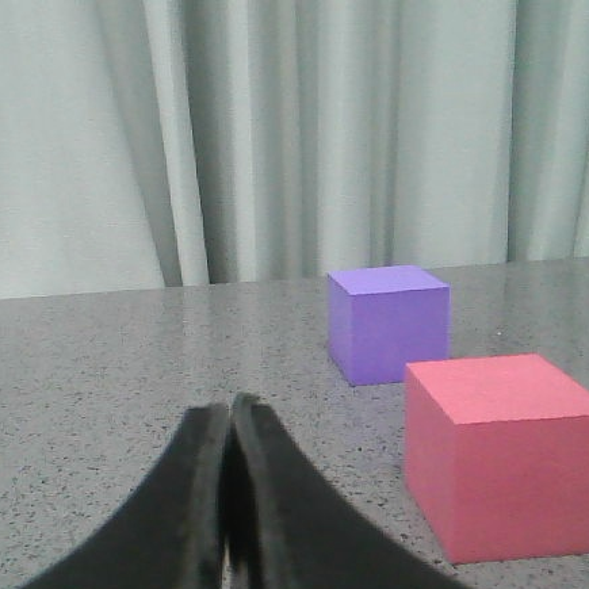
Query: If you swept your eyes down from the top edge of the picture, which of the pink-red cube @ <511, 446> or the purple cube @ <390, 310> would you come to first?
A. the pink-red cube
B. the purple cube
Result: B
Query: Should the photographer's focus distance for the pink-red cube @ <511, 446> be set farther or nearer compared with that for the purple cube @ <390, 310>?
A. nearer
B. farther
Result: A
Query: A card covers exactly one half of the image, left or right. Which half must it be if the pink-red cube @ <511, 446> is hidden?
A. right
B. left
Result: A
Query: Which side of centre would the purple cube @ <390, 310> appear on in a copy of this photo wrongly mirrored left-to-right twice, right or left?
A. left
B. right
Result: B
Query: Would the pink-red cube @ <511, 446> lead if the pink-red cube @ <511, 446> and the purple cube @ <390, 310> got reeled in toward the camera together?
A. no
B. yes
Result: B
